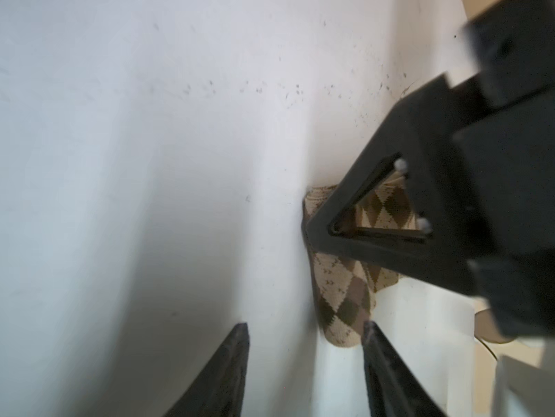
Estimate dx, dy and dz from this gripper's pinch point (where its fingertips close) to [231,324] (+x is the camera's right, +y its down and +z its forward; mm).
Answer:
(-31, 0, 14)

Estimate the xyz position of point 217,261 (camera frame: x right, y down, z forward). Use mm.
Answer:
(-25, 21, 104)

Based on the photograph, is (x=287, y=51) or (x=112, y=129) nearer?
(x=112, y=129)

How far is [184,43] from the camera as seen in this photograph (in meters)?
0.092

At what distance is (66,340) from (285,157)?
10.1 cm

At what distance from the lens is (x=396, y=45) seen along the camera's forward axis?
8.33 inches

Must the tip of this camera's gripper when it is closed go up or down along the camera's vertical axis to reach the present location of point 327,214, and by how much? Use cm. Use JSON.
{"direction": "up", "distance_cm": 4.6}

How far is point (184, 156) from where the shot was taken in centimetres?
9.3

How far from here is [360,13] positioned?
6.68 inches

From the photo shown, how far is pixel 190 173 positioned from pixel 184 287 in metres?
0.041

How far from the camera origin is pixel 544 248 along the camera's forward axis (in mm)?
45

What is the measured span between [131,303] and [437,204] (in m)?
0.106

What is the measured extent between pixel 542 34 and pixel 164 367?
13.6cm

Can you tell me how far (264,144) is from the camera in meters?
0.115

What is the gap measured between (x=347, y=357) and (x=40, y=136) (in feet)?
0.624

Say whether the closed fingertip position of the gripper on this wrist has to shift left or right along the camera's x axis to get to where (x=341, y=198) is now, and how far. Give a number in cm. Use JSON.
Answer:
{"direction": "right", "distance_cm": 1.9}

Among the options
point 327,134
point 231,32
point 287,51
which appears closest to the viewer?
point 231,32

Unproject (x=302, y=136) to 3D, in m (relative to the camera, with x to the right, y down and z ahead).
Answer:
(0.015, -0.038, 0.132)

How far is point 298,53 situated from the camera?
0.423 feet

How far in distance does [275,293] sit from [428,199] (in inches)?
3.34

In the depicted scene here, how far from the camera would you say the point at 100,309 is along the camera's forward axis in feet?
0.265

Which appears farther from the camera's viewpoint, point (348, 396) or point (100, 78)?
point (348, 396)

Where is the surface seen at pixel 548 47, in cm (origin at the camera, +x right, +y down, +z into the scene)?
(5.1, -2.8, 3.7)

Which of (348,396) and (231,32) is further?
(348,396)

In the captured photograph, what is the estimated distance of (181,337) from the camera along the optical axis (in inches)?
3.78

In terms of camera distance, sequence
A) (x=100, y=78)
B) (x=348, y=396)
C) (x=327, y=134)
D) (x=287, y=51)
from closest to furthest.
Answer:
(x=100, y=78) < (x=287, y=51) < (x=327, y=134) < (x=348, y=396)

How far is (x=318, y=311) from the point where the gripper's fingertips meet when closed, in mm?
53
